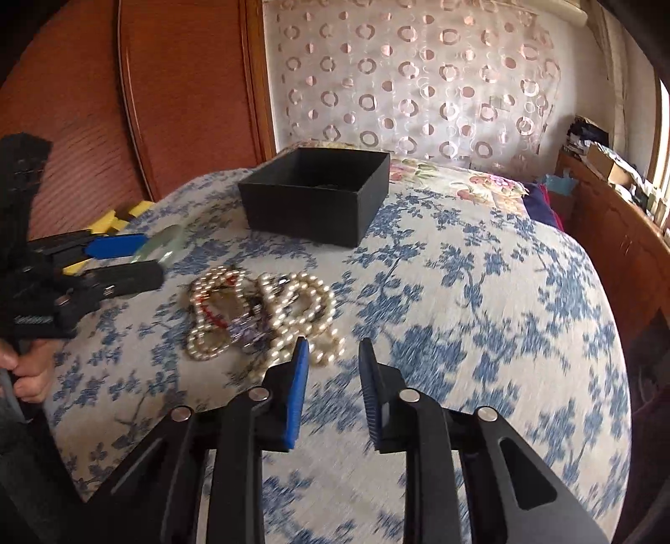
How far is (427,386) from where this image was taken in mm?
139

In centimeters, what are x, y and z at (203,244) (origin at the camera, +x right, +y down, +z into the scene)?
(-14.6, -4.3, 26.2)

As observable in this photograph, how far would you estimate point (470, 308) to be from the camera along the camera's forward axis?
0.585 feet

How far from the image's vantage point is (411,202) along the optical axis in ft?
0.980

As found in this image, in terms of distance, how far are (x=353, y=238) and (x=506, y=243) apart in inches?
6.77

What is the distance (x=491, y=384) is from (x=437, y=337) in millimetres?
51

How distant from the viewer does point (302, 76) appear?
65.14 inches

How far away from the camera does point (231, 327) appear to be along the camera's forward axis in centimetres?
15.9

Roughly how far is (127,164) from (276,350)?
38.37 inches

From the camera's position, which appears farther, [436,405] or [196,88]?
[196,88]

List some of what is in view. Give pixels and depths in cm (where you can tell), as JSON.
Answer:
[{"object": "bangle", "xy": [164, 247]}, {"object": "blue floral cover", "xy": [480, 293], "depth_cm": 18.8}, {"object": "wooden headboard", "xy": [184, 83], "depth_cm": 68.3}]

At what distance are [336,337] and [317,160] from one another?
0.809ft

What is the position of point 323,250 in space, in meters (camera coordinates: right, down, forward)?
(-0.010, -0.030, 0.238)

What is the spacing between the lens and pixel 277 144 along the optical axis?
219.5 centimetres

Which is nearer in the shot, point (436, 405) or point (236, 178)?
point (436, 405)

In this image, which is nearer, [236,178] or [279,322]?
[279,322]

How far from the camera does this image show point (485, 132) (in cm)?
146.5

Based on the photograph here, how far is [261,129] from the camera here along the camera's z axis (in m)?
1.253
